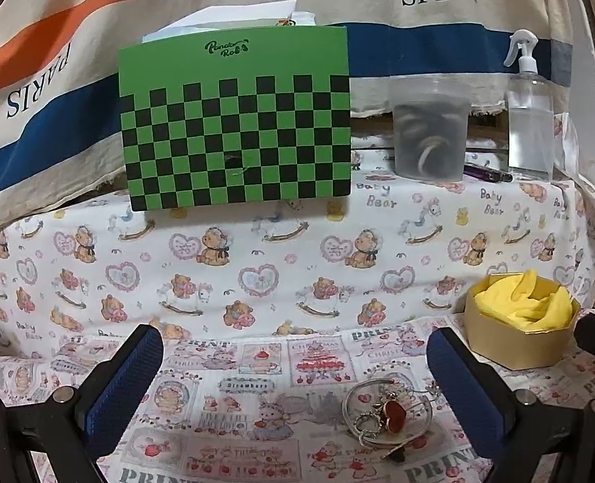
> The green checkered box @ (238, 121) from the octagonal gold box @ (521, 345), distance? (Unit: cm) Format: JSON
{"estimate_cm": 28.9}
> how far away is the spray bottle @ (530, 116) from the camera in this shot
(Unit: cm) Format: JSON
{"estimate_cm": 30.9}
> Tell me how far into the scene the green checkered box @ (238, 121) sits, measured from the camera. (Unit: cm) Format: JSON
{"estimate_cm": 20.9}
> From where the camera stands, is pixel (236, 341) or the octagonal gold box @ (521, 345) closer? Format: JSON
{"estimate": "octagonal gold box @ (521, 345)"}
